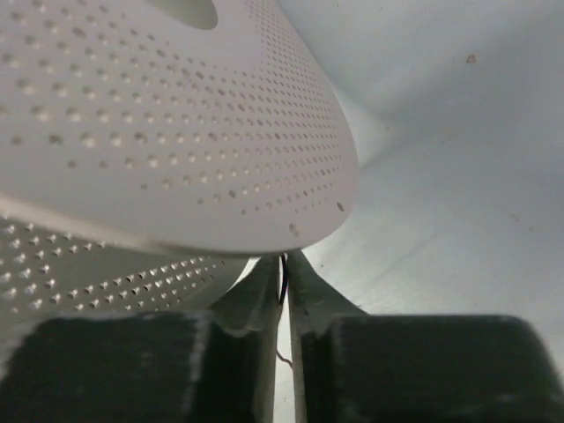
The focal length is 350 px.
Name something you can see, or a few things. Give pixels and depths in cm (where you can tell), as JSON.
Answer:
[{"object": "thin dark cable", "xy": [284, 285]}, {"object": "perforated flange", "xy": [177, 131], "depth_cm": 6.7}]

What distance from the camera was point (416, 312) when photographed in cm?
17.5

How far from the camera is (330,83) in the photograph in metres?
0.19

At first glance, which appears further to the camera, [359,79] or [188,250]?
[359,79]

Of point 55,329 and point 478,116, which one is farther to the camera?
point 478,116

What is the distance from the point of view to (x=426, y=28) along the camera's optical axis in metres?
0.17

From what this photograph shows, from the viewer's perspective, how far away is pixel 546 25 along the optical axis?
14.5cm

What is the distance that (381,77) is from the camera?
0.580ft

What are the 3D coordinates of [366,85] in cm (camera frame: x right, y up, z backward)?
(4.2, 6.4, -18.0)

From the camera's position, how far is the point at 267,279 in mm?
102

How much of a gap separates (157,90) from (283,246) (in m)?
0.04

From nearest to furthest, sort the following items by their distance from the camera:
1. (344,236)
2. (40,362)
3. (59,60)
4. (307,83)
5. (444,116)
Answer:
(40,362) → (59,60) → (307,83) → (444,116) → (344,236)

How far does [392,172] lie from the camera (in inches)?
6.95

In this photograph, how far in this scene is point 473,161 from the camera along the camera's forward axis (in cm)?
16.0

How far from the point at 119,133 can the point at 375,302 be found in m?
0.16

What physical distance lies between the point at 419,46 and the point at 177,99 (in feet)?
0.47

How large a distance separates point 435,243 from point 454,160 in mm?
41

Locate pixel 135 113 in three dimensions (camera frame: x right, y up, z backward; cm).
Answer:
(-2.6, 1.7, -6.0)
